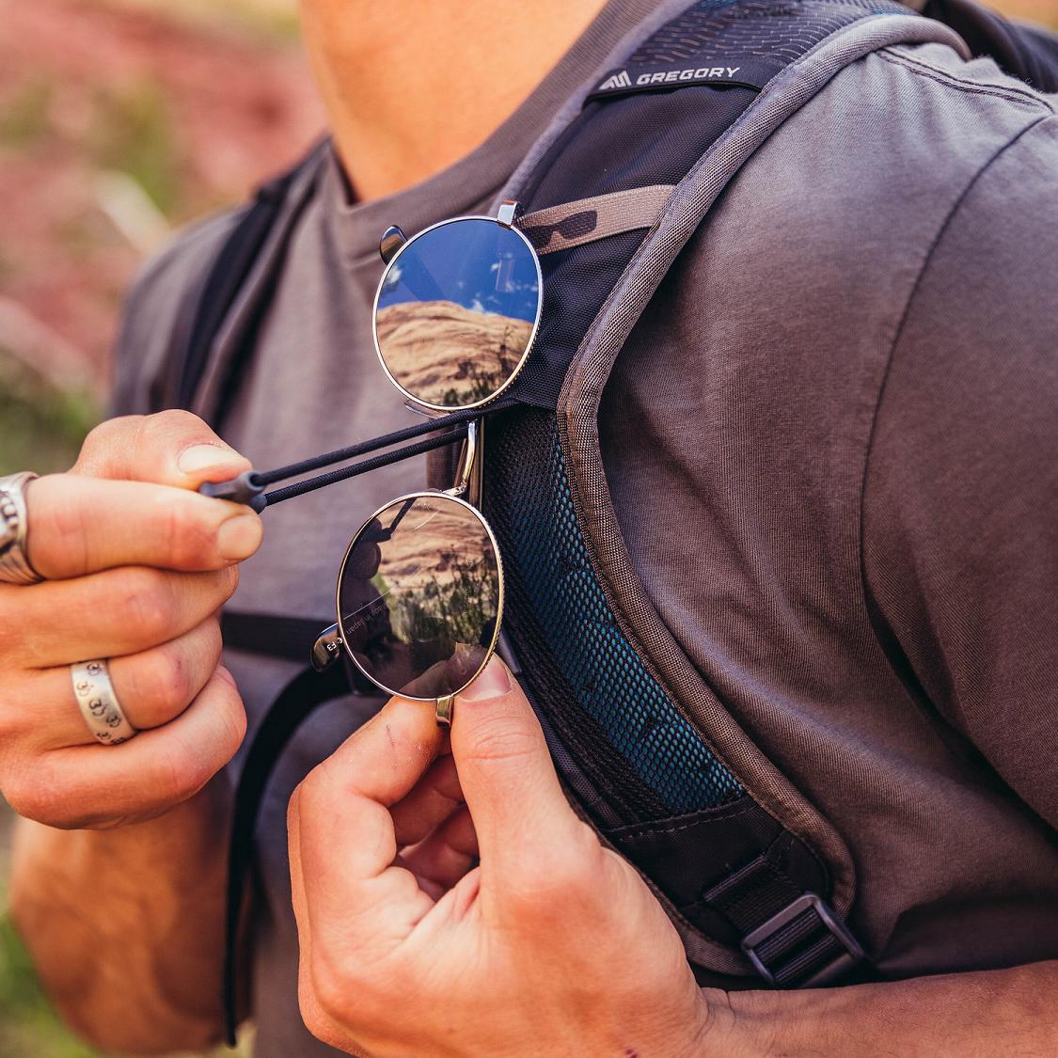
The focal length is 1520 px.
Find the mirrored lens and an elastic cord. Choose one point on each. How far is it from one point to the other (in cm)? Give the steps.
Mirrored lens: at (421, 597), depth ≈ 38.2 cm
Elastic cord: at (363, 467), depth ≈ 38.0 cm
Gap across the image ≈ 3.5 cm
Depth gap = 38.2 − 38.0 = 0.2 cm
Straight-line distance = √(gap across the image² + depth gap²) = √(3.5² + 0.2²) = 3.5 cm
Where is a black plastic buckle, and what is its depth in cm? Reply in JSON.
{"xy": [785, 921], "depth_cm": 39.3}
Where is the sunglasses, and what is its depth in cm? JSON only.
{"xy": [434, 532], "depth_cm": 38.1}
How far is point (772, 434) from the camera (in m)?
0.366
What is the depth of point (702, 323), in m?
0.372
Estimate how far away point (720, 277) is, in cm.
36.8
